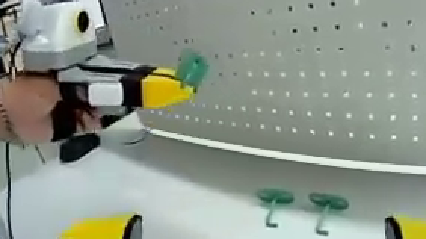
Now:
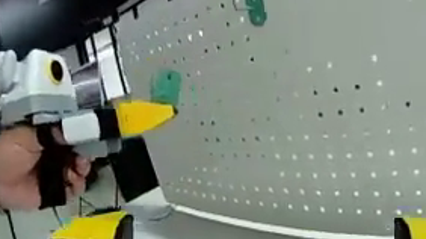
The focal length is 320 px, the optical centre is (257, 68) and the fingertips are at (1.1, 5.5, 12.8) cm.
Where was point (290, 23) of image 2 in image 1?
out of view
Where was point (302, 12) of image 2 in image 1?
out of view
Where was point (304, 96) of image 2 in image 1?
[278, 11]
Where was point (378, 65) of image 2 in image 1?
out of view
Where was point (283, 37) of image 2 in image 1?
out of view
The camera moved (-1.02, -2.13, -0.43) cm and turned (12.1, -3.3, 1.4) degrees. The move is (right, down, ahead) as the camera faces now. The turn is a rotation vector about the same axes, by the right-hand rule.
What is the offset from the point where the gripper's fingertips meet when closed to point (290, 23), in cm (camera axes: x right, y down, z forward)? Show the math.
Match in image 1: out of view, so can't triangulate
Depth ≈ 36.3 cm
Right of the camera = (x - centre x) × depth / focal length = (290 - 257) × 36.3 / 320 = 3.7 cm
Down from the camera = (y - centre y) × depth / focal length = (23 - 68) × 36.3 / 320 = -5.1 cm
From the fingertips = (right, down, depth) - fingertips = (3.7, -5.1, 36.3) - (1.1, 5.5, 12.8) = (2.6, -10.6, 23.5) cm
Between the fingers? no
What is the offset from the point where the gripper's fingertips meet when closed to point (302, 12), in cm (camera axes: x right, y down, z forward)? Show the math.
Match in image 1: out of view, so can't triangulate
Depth ≈ 35.1 cm
Right of the camera ≈ 5.0 cm
Down from the camera ≈ -6.3 cm
From the fingertips = (right, down, depth) - fingertips = (5.0, -6.3, 35.1) - (1.1, 5.5, 12.8) = (3.9, -11.8, 22.3) cm
Between the fingers? no
